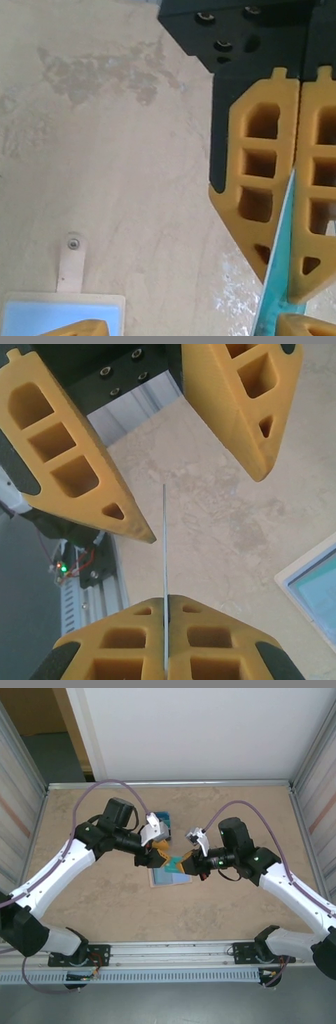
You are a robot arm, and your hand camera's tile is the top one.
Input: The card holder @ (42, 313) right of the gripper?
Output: no
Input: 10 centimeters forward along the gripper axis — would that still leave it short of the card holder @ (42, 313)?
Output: yes
